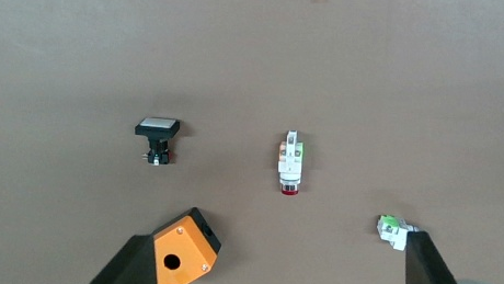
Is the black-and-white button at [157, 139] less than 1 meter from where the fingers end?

yes

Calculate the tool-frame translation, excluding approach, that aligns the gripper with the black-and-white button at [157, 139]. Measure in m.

0.192 meters to the left, then 0.047 meters down

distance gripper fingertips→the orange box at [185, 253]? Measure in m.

around 0.428 meters

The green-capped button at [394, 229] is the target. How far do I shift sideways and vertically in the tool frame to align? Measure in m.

0.121 meters to the right, then 0.166 meters down

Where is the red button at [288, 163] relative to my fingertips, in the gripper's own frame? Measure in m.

0.018 meters to the left, then 0.076 meters down, then 0.379 meters forward

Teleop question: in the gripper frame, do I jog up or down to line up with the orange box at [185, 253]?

down

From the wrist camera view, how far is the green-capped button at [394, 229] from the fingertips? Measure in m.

around 0.434 meters

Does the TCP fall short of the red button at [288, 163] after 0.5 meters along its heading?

no

